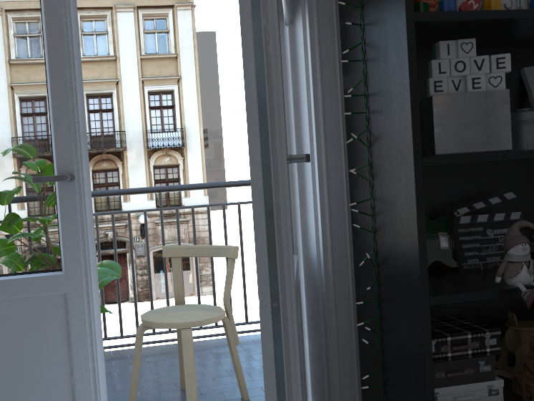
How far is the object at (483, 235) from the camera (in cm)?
167.5
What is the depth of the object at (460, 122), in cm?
148.4
